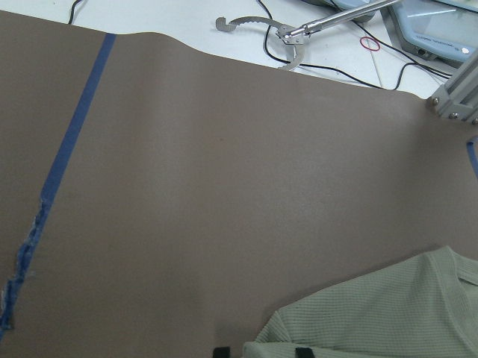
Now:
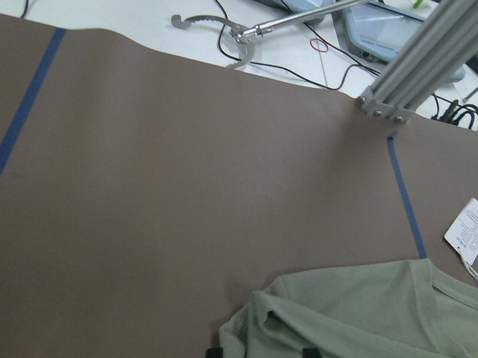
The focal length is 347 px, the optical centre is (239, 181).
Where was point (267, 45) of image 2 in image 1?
[314, 45]
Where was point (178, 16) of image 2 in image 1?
[223, 19]
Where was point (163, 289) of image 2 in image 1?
[234, 324]
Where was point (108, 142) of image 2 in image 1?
[165, 154]
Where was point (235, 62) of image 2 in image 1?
[284, 64]
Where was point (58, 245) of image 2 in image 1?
[117, 272]
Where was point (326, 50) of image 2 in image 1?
[377, 48]
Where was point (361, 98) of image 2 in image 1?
[432, 98]
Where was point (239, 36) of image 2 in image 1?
[286, 37]
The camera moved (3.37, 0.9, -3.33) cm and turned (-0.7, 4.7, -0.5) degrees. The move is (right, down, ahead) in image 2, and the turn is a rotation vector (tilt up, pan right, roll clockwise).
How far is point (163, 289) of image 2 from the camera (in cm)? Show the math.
In image 1: (234, 324)
Lens distortion: small
Without the rotation = (234, 324) rotated by (0.7, -4.7, 0.5) degrees = (204, 320)
Shift in x = 204 - 163 = 41 px
Pixels from centre = 204 - 239 = -35 px
Depth = (focal length * move right - pixels from centre * move ahead) / shift = (347 * 3.37 - (-35) * (-3.33)) / 41 = (1169.39 - 116.55) / 41 = 1052.84 / 41 = 25.7 cm
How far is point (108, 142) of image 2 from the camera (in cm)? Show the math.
In image 1: (165, 154)
Lens distortion: small
Without the rotation = (165, 154) rotated by (0.7, -4.7, 0.5) degrees = (135, 148)
Shift in x = 135 - 108 = 27 px
Pixels from centre = 135 - 239 = -104 px
Depth = (focal length * move right - pixels from centre * move ahead) / shift = (347 * 3.37 - (-104) * (-3.33)) / 27 = (1169.39 - 346.32) / 27 = 823.07 / 27 = 30.5 cm
